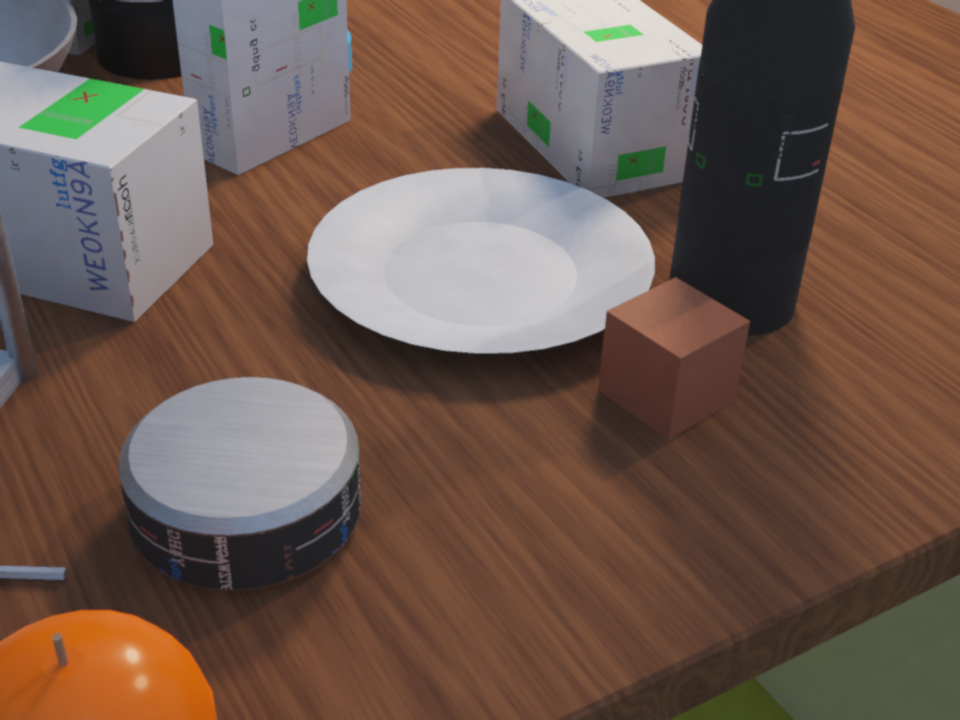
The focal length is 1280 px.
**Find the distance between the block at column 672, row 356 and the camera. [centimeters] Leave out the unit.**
49.8

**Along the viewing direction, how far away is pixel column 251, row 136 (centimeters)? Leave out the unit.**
68.1

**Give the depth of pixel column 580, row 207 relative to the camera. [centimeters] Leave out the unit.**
64.3

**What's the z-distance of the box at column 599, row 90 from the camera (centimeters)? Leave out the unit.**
63.6

